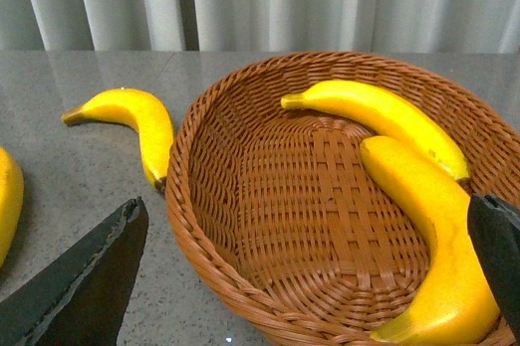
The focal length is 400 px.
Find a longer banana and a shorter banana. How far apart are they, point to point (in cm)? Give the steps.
Longer banana: pixel (368, 104), depth ≈ 38.6 cm
Shorter banana: pixel (133, 107), depth ≈ 40.5 cm
Gap in the image plane ≈ 23.4 cm
Depth gap = 40.5 - 38.6 = 1.9 cm
Straight-line distance = √(gap in the image plane² + depth gap²) = √(23.4² + 1.9²) = 23.5 cm
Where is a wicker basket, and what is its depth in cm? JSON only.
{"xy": [281, 222], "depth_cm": 29.5}
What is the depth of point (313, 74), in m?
0.432
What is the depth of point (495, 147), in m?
0.305
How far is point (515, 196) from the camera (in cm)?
27.7
